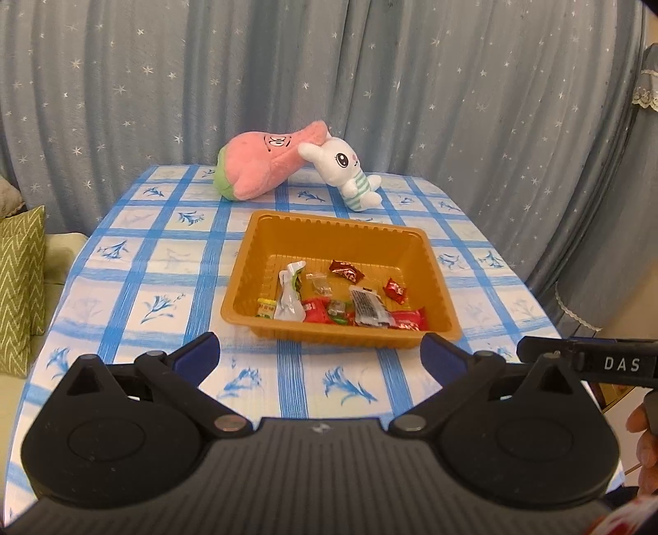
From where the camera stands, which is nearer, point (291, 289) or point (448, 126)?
point (291, 289)

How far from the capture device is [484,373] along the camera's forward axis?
0.077 metres

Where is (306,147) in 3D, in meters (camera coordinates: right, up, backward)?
(-0.027, 0.208, -0.545)

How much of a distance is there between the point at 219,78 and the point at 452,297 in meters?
0.727

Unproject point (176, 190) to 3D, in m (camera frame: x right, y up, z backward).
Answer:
(-0.321, 0.155, -0.620)

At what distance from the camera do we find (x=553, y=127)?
2.694ft

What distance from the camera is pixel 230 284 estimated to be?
34.2 centimetres

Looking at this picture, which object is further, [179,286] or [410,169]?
[410,169]

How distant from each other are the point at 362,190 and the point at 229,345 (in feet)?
1.294

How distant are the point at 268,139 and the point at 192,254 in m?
0.281

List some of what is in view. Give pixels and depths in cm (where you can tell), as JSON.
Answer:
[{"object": "white rabbit plush", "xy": [348, 171], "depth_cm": 57.0}, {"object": "clear bar wrapper", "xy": [368, 307]}, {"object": "orange plastic tray", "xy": [341, 224], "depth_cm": 46.4}, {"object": "silver-and-green pouch", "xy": [290, 294], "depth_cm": 39.2}, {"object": "pink plush", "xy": [263, 165], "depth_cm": 54.9}, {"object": "blue-checked tablecloth", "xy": [165, 280], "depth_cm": 41.1}]

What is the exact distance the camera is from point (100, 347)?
30.3 centimetres

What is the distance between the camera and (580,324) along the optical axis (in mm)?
1018

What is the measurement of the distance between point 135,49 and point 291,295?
743 millimetres

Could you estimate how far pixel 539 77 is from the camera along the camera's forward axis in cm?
72.1

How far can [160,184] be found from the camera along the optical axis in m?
0.637

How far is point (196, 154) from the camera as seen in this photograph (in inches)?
30.09
